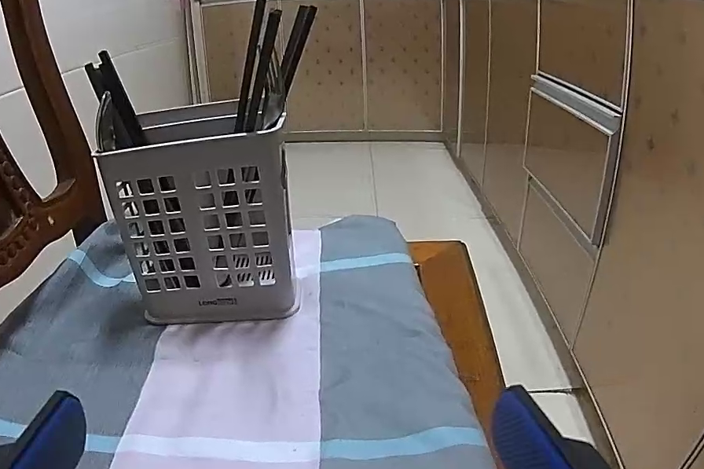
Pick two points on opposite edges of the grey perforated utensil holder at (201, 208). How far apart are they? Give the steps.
Real span ≈ 18.2 cm
Opposite edges: (187, 106), (203, 321)
Span in the image = √((203 − 187)² + (321 − 106)²) = 216 px
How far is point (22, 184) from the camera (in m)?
0.393
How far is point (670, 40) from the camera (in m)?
0.437
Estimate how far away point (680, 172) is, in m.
0.463
